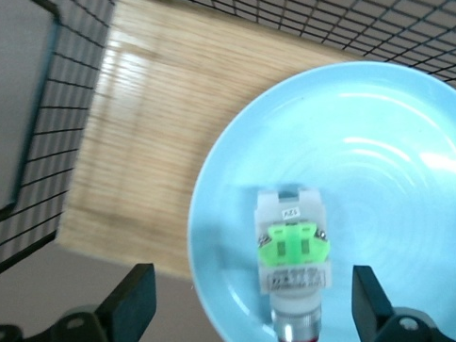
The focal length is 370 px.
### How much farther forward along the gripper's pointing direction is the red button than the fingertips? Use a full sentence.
The axial distance from the jaws to the red button is 1.9 cm.

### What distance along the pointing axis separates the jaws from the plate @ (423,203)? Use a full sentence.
Only counting the approach direction, the plate is forward of the fingertip plane by 4.9 cm.

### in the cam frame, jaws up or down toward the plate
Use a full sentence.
To point right at the plate, the image-frame shift for the gripper is up.

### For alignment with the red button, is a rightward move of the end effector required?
Yes.

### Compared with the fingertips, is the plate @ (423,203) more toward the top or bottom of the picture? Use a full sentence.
The plate @ (423,203) is closer to the top edge than the fingertips.

